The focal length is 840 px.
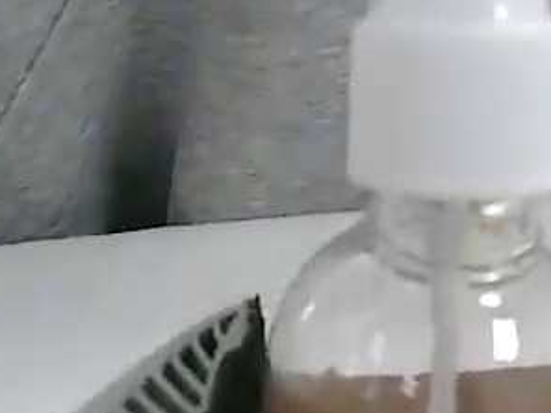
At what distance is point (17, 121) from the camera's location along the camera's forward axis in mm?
308

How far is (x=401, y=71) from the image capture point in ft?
0.331

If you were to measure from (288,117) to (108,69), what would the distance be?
68mm

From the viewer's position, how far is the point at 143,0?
0.284 m

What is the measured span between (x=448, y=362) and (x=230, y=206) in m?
0.238

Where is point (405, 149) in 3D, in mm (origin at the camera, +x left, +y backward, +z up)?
(-16, -102, 7)

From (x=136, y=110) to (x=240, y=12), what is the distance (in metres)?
0.056

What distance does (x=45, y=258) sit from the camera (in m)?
0.319

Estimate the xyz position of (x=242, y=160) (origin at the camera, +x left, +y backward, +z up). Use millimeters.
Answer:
(13, -326, 18)

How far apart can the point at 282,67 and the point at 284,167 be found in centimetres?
4.4

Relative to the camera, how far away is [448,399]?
103 mm

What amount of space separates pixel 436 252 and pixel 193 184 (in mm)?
233

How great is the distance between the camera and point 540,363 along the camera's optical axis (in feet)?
0.344

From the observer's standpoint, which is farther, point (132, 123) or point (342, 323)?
point (132, 123)

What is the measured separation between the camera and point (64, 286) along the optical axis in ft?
1.000

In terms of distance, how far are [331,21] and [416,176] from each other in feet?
0.653

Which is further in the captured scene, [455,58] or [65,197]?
[65,197]

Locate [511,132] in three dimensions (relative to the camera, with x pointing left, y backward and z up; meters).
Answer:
(-0.029, -0.100, 0.009)

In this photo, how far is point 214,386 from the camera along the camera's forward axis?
0.358ft

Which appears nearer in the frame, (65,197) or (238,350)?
(238,350)

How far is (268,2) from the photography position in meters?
0.285
